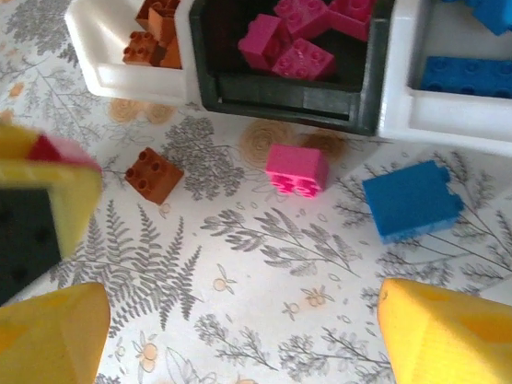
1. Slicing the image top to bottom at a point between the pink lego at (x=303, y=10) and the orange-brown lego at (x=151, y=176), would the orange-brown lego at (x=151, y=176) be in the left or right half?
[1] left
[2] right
1
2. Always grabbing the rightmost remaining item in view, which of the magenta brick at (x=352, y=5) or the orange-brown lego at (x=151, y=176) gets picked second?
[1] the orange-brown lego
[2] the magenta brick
1
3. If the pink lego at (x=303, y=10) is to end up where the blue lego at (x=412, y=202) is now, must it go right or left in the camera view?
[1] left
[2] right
2
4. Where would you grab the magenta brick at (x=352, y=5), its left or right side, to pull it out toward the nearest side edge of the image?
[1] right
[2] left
1
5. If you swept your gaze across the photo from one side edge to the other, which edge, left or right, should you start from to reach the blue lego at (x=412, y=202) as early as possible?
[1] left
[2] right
2
